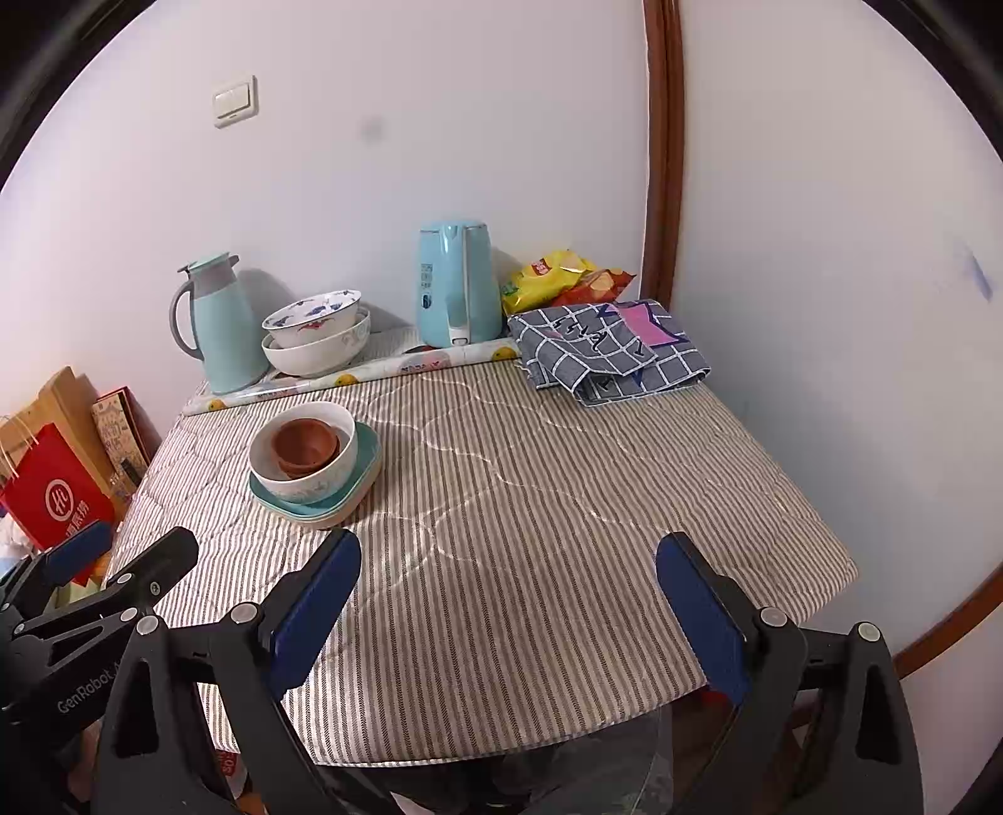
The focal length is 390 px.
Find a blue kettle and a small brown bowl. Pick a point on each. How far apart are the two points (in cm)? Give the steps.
Blue kettle: at (457, 287), depth ≈ 49.9 cm
Small brown bowl: at (304, 445), depth ≈ 36.8 cm
Gap in the image plane ≈ 25.5 cm
Depth gap = 49.9 - 36.8 = 13.1 cm
Straight-line distance = sqrt(gap in the image plane^2 + depth gap^2) = sqrt(25.5^2 + 13.1^2) = 28.7 cm
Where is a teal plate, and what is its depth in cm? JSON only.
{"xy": [367, 459], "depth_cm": 38.0}
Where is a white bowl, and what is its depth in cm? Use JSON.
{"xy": [329, 479], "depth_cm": 32.7}
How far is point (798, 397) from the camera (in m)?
0.464
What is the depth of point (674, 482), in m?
0.394
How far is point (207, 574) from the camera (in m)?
0.291
